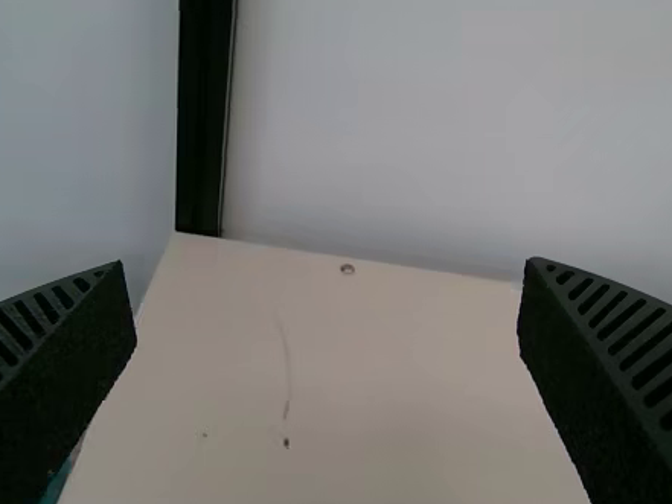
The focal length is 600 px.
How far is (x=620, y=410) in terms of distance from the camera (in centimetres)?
8.4

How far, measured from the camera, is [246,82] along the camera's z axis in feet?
1.748

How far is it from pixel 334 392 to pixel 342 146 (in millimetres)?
238

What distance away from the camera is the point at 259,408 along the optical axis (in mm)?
423

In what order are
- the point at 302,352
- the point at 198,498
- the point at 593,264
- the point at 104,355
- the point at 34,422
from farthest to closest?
1. the point at 593,264
2. the point at 302,352
3. the point at 198,498
4. the point at 104,355
5. the point at 34,422

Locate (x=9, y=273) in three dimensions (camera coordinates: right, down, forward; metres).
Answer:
(-0.359, 0.024, 0.668)

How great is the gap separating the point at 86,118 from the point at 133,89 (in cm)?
5.7

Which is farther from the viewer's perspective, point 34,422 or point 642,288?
point 642,288

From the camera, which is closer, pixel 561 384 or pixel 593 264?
pixel 561 384

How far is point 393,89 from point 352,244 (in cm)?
17.0

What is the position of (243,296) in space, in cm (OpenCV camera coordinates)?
(-8.0, 3.8, 51.5)

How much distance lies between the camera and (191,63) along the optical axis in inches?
19.11

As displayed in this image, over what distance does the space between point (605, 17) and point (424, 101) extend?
167mm

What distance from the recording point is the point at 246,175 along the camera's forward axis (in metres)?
0.585

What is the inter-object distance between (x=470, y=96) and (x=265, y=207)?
225 millimetres

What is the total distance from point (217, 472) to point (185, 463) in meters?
0.021

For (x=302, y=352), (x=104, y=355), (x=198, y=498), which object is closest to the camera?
(x=104, y=355)

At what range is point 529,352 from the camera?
0.124 metres

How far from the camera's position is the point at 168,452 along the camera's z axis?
1.259 feet

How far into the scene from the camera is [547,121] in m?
0.549

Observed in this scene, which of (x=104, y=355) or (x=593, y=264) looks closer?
(x=104, y=355)

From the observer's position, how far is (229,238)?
2.048 ft

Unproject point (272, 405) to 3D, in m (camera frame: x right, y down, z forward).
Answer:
(-0.046, 0.111, 0.427)
